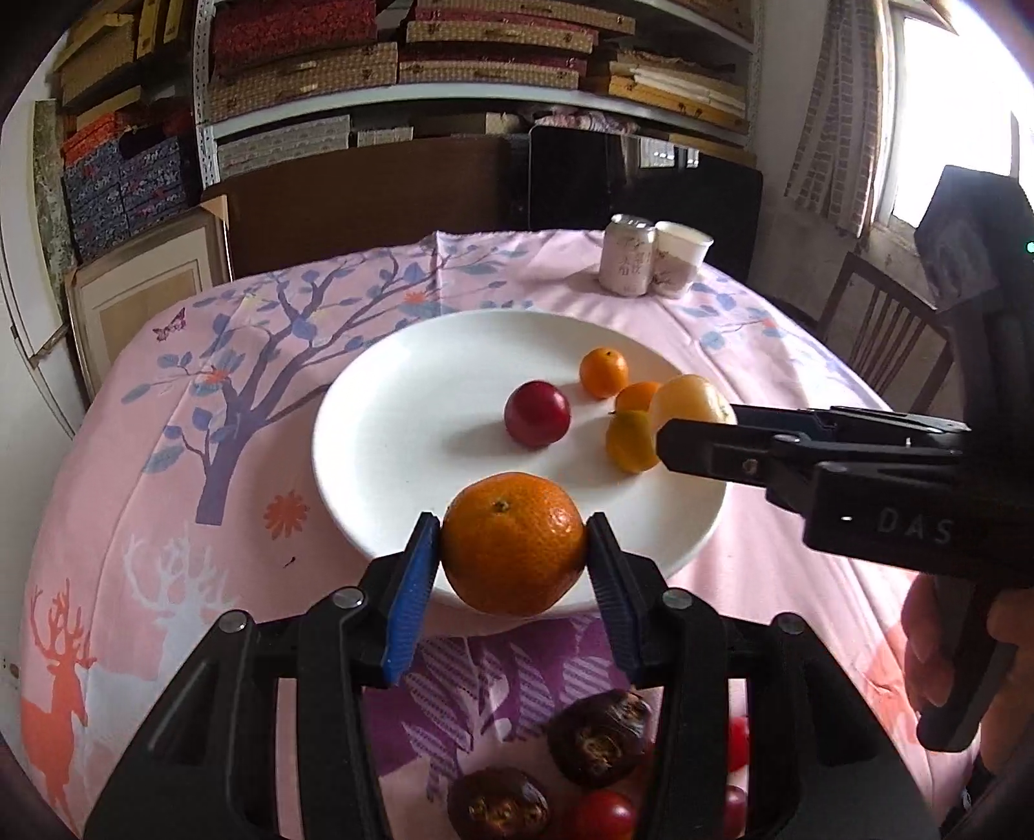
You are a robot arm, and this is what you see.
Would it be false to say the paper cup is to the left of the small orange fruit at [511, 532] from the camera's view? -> Yes.
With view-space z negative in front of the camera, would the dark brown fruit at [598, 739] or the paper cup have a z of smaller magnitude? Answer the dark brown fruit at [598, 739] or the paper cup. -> The dark brown fruit.
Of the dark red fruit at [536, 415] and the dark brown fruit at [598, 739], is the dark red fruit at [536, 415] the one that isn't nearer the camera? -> Yes.
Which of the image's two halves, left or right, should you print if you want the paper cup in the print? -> Right.
